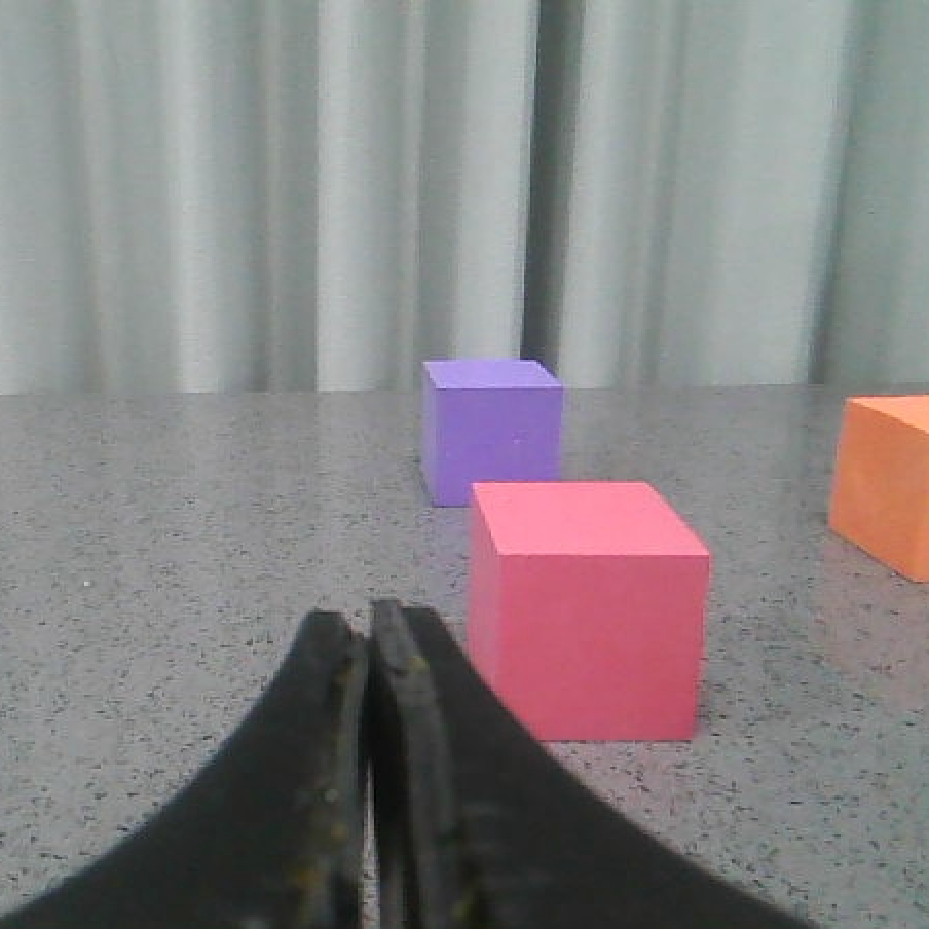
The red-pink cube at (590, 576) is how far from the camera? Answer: Roughly 0.286 m.
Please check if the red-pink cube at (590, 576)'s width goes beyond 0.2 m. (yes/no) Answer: No.
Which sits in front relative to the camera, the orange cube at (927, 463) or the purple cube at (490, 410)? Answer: The orange cube.
